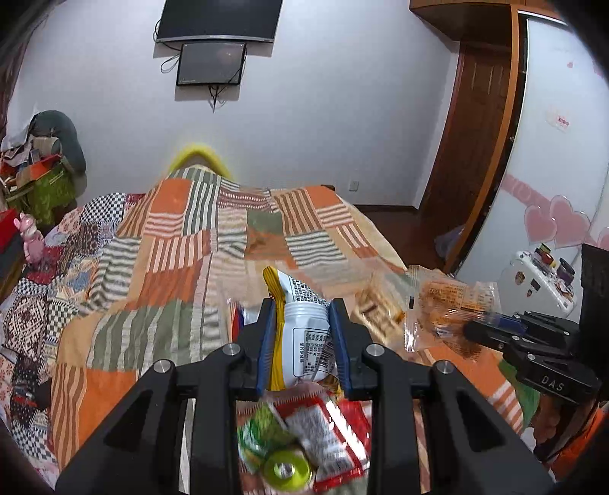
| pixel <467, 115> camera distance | 147 centimeters |
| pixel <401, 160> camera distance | 194 centimeters |
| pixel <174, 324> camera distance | 29 centimeters |
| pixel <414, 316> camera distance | 18 centimeters |
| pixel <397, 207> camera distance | 226 centimeters |
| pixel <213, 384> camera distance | 6 centimeters |
